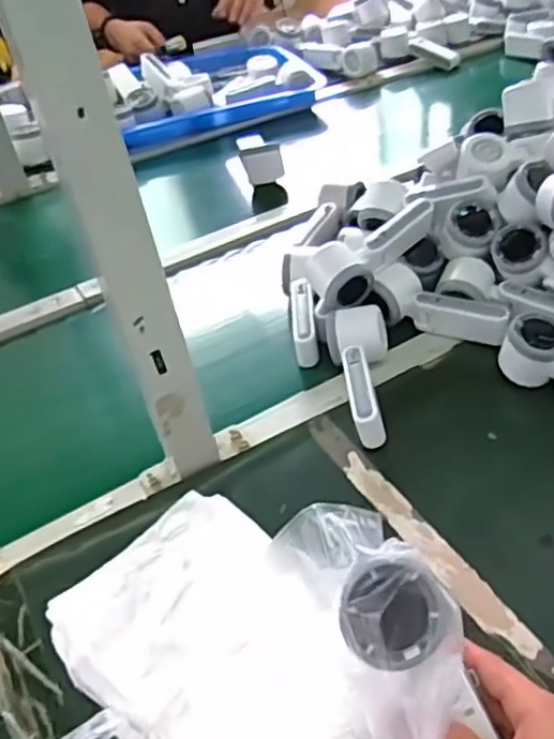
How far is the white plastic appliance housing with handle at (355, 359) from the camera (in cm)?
68.0
